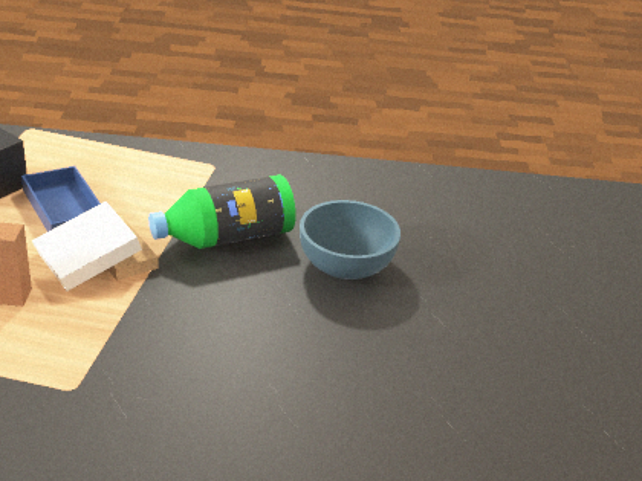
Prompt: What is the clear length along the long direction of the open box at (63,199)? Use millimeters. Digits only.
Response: 105

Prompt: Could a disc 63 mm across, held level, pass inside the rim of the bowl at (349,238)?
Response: Yep

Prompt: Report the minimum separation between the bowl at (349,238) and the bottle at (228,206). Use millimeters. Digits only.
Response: 15

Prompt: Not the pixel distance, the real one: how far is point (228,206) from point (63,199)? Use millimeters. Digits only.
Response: 222

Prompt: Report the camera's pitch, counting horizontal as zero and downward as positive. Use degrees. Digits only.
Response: 35

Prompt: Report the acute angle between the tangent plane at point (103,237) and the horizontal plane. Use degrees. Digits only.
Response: 17

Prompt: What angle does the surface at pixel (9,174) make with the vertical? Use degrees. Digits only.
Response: 0

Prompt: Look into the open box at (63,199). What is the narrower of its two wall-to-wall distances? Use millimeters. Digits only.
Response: 60

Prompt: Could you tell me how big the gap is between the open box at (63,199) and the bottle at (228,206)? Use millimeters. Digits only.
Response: 58

